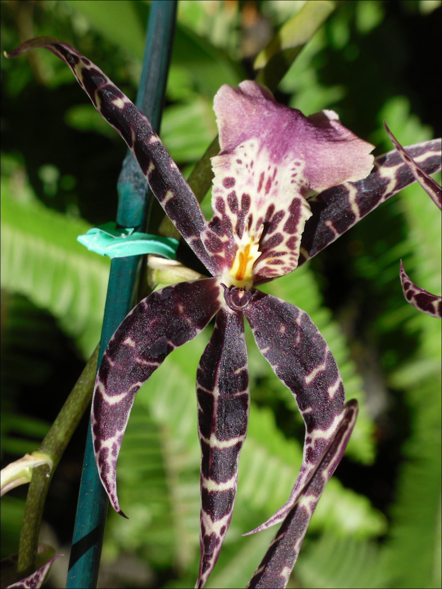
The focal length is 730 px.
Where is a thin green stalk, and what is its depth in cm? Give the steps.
Pixel: (55, 453)
Edges: (19, 577), (97, 346)
Apparent size = sqrt((97 - 19)**2 + (577 - 346)**2) = 244 px
Physical size ~ 6.7 cm
Depth = focal length * physical size / apparent size = 730 * 6.7 / 244 = 20.0 cm
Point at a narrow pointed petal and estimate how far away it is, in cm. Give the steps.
Pixel: (300, 377)
Edges: (284, 301), (291, 507)
Apparent size = sqrt((291 - 284)**2 + (507 - 301)**2) = 206 px
Physical size ~ 5.7 cm
Depth = focal length * physical size / apparent size = 730 * 5.7 / 206 = 20.2 cm
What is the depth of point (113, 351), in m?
0.19
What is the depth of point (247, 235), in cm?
19.9
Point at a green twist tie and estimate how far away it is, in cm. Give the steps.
Pixel: (126, 242)
Edges: (76, 238), (176, 247)
Apparent size = sqrt((176 - 76)**2 + (247 - 238)**2) = 100 px
Physical size ~ 2.8 cm
Depth = focal length * physical size / apparent size = 730 * 2.8 / 100 = 20.4 cm
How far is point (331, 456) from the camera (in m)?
0.19
